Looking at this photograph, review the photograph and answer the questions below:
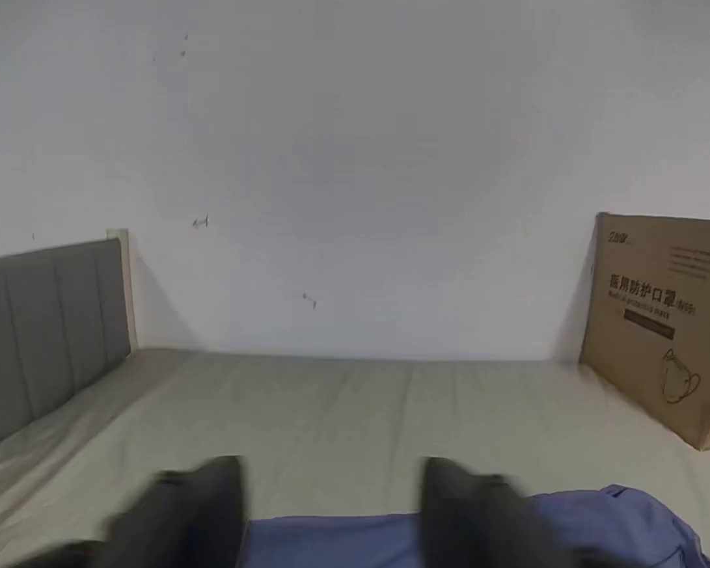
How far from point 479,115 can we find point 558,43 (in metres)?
0.420

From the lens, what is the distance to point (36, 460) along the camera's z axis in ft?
1.439

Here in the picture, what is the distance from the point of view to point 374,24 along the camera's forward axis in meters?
0.933

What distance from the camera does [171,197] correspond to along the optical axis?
1.018 m

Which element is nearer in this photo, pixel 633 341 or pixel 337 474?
pixel 337 474

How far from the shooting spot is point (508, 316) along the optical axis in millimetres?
1099

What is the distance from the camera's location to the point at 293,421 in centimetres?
70.9

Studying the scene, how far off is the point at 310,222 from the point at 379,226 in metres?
0.198

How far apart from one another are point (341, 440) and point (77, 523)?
47.7cm

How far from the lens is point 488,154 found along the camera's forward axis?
3.318 ft

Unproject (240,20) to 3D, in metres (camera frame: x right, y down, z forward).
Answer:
(-0.337, -0.818, 0.920)

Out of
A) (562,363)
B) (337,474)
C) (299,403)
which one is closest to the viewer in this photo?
(337,474)

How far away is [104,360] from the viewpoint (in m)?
0.871

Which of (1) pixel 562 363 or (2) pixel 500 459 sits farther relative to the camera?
(1) pixel 562 363

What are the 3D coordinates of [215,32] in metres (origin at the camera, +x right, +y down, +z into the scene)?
(-0.416, -0.788, 0.924)

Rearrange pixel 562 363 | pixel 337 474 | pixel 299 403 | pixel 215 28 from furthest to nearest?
pixel 562 363 → pixel 215 28 → pixel 299 403 → pixel 337 474

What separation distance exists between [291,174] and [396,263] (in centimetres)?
39.6

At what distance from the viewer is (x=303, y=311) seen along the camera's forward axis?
108.5 centimetres

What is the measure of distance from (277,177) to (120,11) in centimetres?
88.9

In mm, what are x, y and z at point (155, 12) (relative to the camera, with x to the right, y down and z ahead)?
(-644, -921, 897)

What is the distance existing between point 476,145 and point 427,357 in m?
0.656

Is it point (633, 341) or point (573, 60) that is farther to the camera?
point (573, 60)

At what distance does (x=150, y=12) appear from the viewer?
2.939ft
